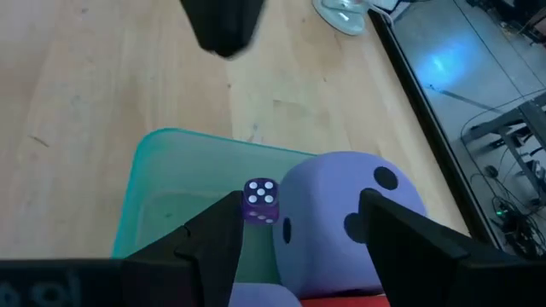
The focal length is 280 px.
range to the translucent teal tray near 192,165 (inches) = 8
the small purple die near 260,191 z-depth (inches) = 4
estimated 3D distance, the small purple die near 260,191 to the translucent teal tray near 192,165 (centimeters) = 12
